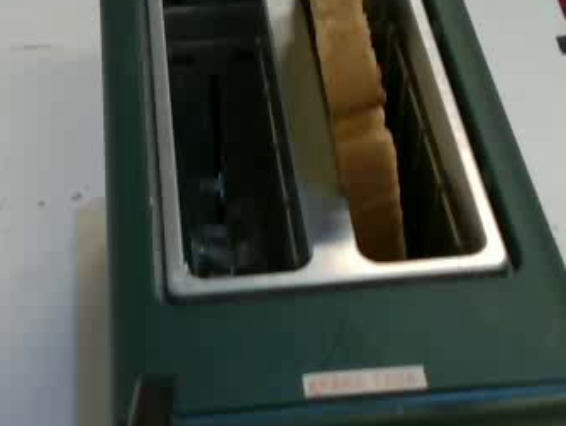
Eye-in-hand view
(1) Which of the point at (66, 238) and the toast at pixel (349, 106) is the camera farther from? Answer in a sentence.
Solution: The point at (66, 238) is farther.
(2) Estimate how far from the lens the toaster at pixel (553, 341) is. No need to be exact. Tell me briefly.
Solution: Around 26 cm.
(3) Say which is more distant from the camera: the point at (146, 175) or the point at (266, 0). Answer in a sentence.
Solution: The point at (266, 0) is farther.
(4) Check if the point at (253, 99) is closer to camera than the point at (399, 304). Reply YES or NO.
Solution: NO
